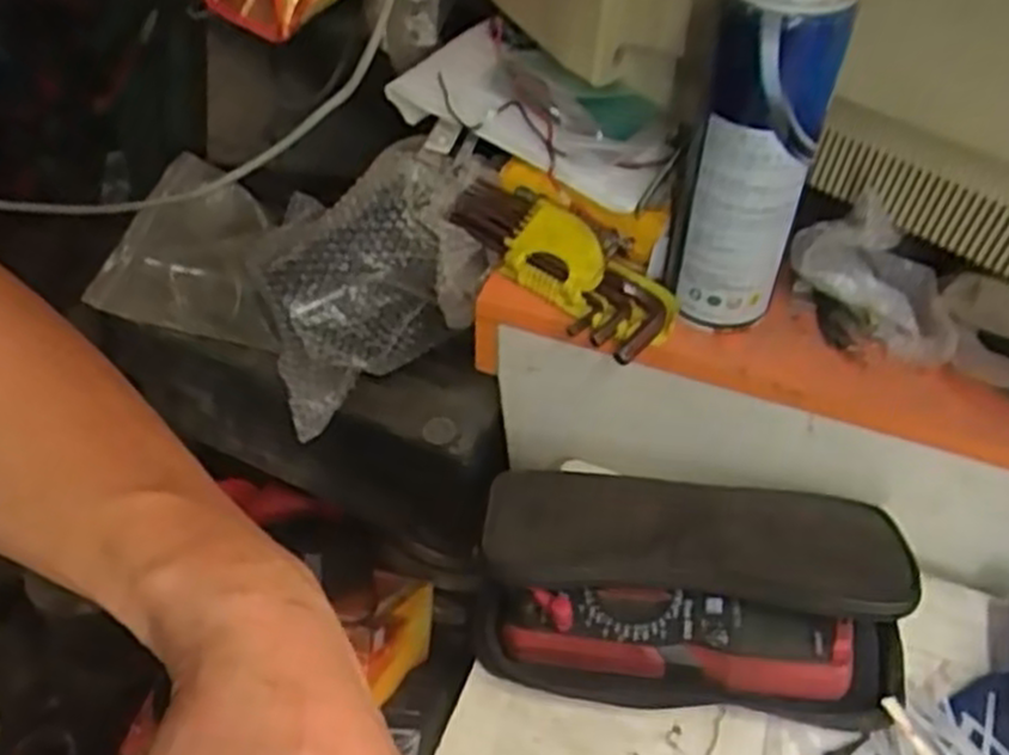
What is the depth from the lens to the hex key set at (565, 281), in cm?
54.9
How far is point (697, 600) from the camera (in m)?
0.461
